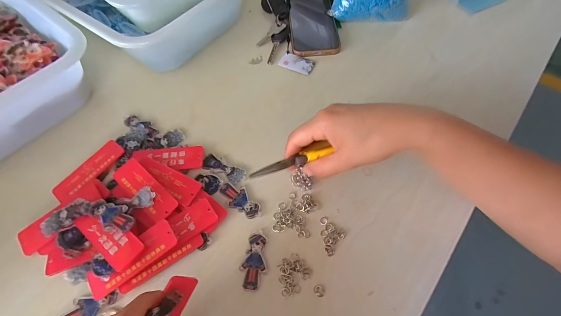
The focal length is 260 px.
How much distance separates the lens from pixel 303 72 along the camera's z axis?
38.1 centimetres

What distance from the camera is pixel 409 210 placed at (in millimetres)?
274

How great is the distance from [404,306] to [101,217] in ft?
0.978

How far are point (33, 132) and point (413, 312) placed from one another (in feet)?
1.516

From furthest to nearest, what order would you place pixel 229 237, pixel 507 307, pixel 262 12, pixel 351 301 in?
pixel 507 307 → pixel 262 12 → pixel 229 237 → pixel 351 301

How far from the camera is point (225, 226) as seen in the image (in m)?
0.273

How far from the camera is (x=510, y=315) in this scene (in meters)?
0.827

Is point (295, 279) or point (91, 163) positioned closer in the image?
point (295, 279)

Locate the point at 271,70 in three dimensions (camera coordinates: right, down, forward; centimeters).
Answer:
(-1.3, -12.8, 38.7)

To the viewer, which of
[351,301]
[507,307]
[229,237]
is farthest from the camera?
[507,307]

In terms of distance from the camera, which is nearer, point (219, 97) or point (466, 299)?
point (219, 97)

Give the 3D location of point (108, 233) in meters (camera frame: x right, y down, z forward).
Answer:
(-0.167, 0.073, 0.256)

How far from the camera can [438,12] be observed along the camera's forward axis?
1.359 feet

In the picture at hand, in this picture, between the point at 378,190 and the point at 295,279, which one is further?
the point at 378,190

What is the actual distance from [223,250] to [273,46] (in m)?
0.304

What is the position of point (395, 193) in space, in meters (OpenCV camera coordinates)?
(0.124, 0.038, 0.285)

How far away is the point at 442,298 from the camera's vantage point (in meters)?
0.953

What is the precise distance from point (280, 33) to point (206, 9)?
12.0cm

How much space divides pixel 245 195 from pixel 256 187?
15mm

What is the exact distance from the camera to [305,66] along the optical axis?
0.386 metres

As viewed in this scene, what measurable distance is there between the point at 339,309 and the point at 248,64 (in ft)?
1.099

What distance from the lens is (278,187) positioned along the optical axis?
11.51 inches

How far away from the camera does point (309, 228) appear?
0.270m
